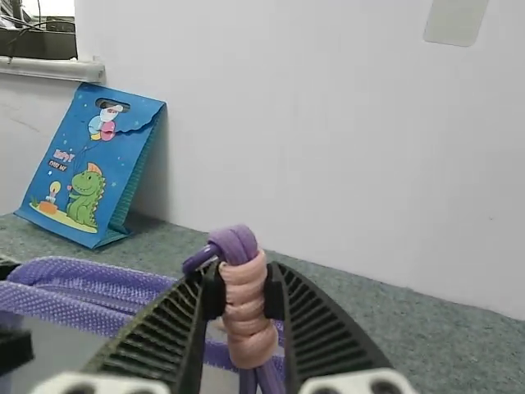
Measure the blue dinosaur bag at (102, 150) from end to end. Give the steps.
Actual span: about 26.1 cm
Opposite edges: (66, 237), (126, 94)
Span in pixels = sqrt((126 - 66)^2 + (237 - 94)^2) = 155 px
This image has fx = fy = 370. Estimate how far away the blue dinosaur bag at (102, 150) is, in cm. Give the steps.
Depth = focal length * actual span / span in pixels = 370 * 26.1 / 155 = 62.3 cm
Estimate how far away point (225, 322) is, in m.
0.121
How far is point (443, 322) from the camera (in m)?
0.479
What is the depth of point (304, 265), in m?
0.587
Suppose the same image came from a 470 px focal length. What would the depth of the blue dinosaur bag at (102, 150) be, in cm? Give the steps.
Depth = focal length * actual span / span in pixels = 470 * 26.1 / 155 = 79.1 cm
